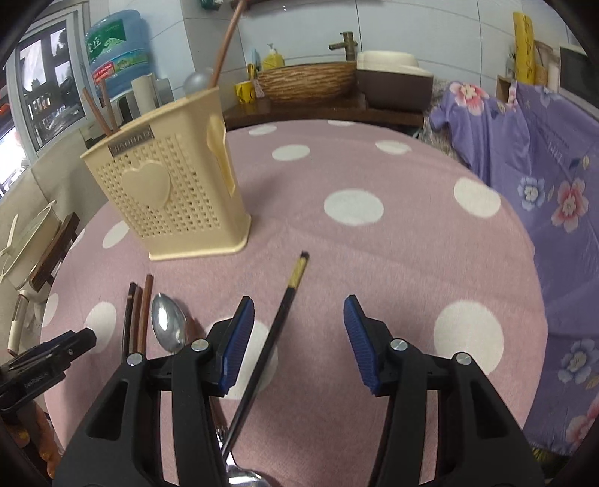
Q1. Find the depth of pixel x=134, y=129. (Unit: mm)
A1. The camera is 128 millimetres from pixel x=134, y=129.

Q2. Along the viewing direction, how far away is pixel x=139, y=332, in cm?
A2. Approximately 17.1 centimetres.

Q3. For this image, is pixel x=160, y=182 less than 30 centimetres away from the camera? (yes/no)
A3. Yes.

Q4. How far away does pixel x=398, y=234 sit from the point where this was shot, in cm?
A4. Pixel x=398, y=234 sits about 22.1 centimetres away.

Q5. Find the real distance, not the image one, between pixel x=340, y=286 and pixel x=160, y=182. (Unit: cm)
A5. Around 17.8 centimetres, point to point.

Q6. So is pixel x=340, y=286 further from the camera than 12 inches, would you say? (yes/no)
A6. No.

